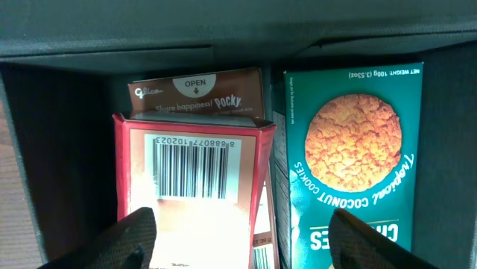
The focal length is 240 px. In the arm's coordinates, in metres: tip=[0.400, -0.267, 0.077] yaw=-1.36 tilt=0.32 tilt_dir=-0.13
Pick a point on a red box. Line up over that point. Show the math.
Red box: pixel (204, 208)
Going straight down, the gripper lands at: (236, 210)
Error right in the picture ~ -0.014 m
Error up in the picture ~ 0.001 m
Picture right, in the arm's axes = (cos(yaw), sin(yaw)) = (cos(-1.36), sin(-1.36)) = (0.209, -0.978)
Picture up, in the arm's axes = (-sin(yaw), cos(yaw)) = (0.978, 0.209)
Move = error right * picture right + error up * picture up = -0.014 * (0.209, -0.978) + 0.001 * (0.978, 0.209) = (-0.002, 0.014) m
New position = tip + move = (0.400, -0.267) + (-0.002, 0.014) = (0.398, -0.253) m
Distance to move = sqrt((-0.002)**2 + 0.014**2) = 0.014 m
Lined up already (within 0.02 m)? 0.014 < 0.02, so yes
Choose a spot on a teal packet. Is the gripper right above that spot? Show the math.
Teal packet: pixel (346, 110)
Going straight down, the gripper lands at: (236, 210)
Error right in the picture ~ 0.060 m
Error up in the picture ~ 0.041 m
Picture right, in the arm's axes = (cos(yaw), sin(yaw)) = (cos(-1.36), sin(-1.36)) = (0.209, -0.978)
Picture up, in the arm's axes = (-sin(yaw), cos(yaw)) = (0.978, 0.209)
Move = error right * picture right + error up * picture up = 0.060 * (0.209, -0.978) + 0.041 * (0.978, 0.209) = (0.053, -0.050) m
New position = tip + move = (0.400, -0.267) + (0.053, -0.050) = (0.453, -0.317) m
Distance to move = sqrt(0.053**2 + (-0.050)**2) = 0.073 m
Lined up (within 0.02 m)? 0.073 >= 0.02, so no
